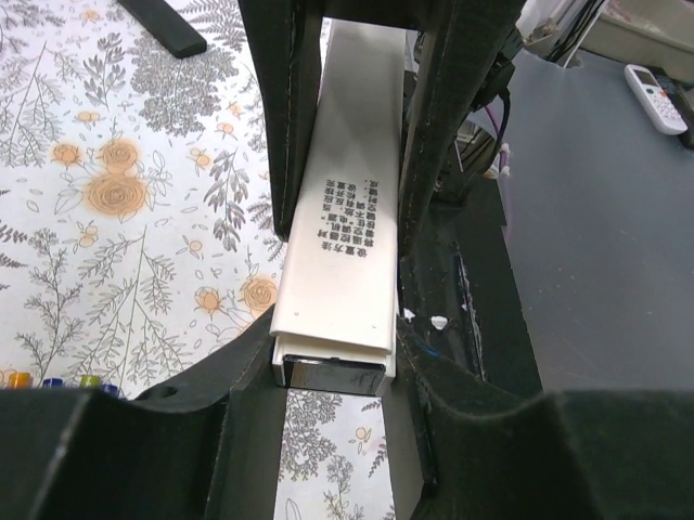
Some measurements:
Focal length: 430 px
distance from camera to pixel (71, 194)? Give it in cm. 32.6 centimeters.
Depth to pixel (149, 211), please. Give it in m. 0.336 meters.
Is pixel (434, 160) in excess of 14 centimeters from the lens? No.
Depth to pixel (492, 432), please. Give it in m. 0.045 meters.
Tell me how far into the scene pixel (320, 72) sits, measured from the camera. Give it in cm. 13.5 centimeters.
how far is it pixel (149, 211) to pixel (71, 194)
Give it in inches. 2.3 inches.
